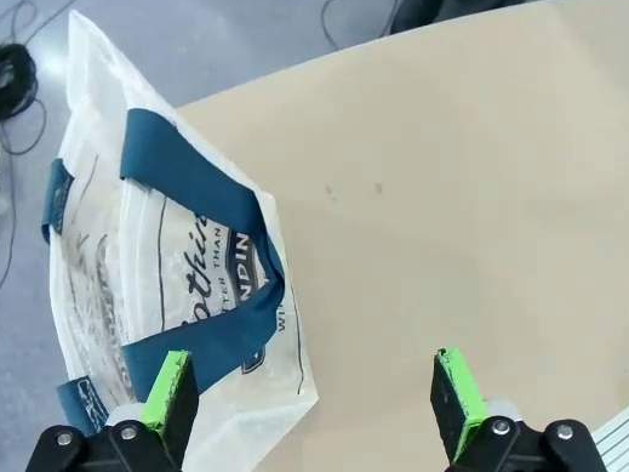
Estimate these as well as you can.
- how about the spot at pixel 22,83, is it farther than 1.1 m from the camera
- Yes
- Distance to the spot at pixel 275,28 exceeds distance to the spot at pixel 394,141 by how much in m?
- The spot at pixel 275,28 is farther by 1.04 m.
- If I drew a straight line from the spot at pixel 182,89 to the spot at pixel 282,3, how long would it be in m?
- approx 0.52 m
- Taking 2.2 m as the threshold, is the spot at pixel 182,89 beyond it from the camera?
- No
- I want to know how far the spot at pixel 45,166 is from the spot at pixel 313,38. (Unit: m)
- Roughly 1.13 m.
